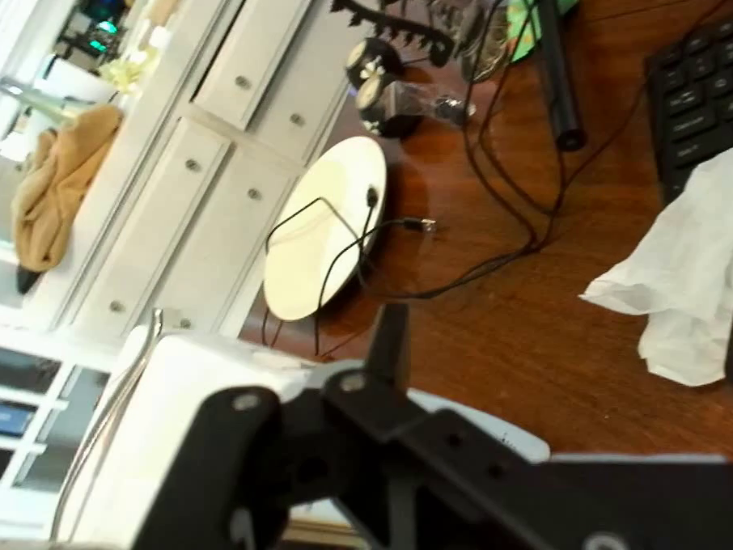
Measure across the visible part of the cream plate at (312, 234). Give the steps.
Actual span ≈ 21.9 cm
Edges: (279, 319), (374, 139)
Span in the image = √((374 − 279)² + (319 − 139)²) = 204 px
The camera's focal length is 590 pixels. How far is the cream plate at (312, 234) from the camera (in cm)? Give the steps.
Distance = focal length × actual span ÷ span in the image = 590 × 21.9 ÷ 204 = 63.3 cm
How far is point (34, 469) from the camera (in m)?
1.582
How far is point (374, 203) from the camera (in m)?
0.607
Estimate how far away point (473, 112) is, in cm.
57.1
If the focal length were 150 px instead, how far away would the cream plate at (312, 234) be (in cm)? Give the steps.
Distance = focal length × actual span ÷ span in the image = 150 × 21.9 ÷ 204 = 16.1 cm
